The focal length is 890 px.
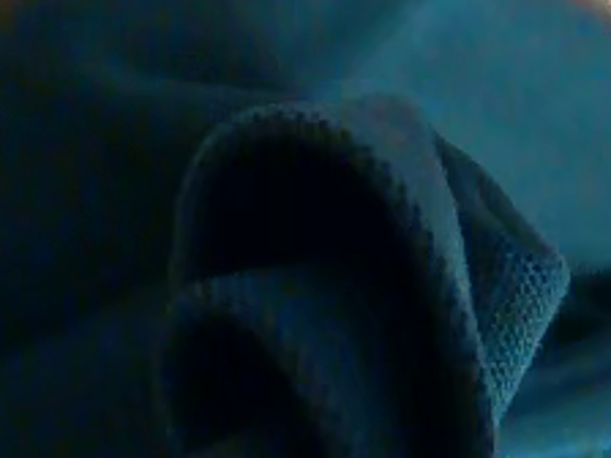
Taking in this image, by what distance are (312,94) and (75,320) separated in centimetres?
6.2

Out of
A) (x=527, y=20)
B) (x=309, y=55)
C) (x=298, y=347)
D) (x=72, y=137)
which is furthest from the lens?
(x=527, y=20)

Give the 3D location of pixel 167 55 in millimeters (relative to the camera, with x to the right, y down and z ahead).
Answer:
(-24, -30, 154)

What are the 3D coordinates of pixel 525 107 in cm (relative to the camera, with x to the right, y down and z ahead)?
(5.5, -3.0, 21.9)

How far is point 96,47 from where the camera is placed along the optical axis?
0.148 meters

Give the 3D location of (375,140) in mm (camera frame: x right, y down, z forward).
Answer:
(7, -9, 88)

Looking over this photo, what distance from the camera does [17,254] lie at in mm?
151

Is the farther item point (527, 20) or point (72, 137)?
point (527, 20)

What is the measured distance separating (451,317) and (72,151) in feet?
0.284

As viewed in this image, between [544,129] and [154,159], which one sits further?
[544,129]

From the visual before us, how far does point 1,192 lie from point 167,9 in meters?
0.041

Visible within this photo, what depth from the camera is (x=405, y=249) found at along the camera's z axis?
0.086 metres

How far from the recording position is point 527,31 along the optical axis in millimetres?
212

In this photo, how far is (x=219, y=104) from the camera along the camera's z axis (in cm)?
15.5

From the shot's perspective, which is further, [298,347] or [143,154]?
[143,154]

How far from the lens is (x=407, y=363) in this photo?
8.5cm

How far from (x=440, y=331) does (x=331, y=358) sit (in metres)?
0.013

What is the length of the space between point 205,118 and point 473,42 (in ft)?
0.250

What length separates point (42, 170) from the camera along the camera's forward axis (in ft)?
0.489

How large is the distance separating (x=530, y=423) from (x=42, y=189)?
15.9 cm

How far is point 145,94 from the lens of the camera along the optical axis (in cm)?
15.1

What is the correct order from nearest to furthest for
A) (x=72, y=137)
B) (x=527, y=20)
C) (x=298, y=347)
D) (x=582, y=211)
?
(x=298, y=347), (x=72, y=137), (x=527, y=20), (x=582, y=211)

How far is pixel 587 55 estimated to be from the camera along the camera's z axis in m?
0.229
